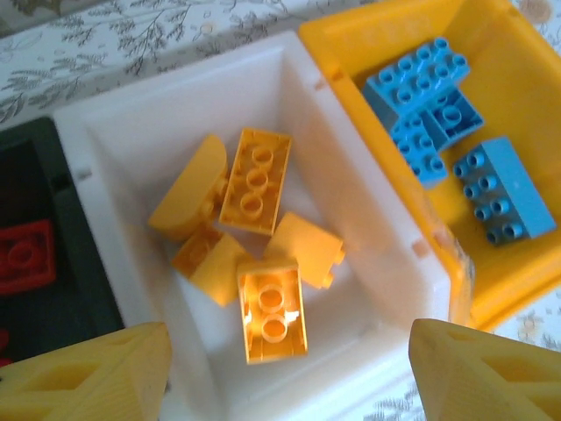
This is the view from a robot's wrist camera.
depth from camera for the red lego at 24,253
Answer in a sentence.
The red lego at 24,253 lies at roughly 0.184 m from the camera.
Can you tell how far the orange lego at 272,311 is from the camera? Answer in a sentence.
The camera sees the orange lego at 272,311 at a depth of 0.174 m.
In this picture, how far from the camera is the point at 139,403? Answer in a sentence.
The photo places the point at 139,403 at a depth of 0.077 m.
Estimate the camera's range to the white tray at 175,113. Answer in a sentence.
The scene depth at the white tray at 175,113 is 0.178 m.
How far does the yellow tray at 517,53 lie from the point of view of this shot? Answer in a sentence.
The camera sees the yellow tray at 517,53 at a depth of 0.188 m.
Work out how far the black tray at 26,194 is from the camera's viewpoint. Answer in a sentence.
The black tray at 26,194 has a depth from the camera of 0.174 m.
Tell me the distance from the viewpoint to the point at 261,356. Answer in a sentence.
The camera sees the point at 261,356 at a depth of 0.170 m.
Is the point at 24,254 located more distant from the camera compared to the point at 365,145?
yes
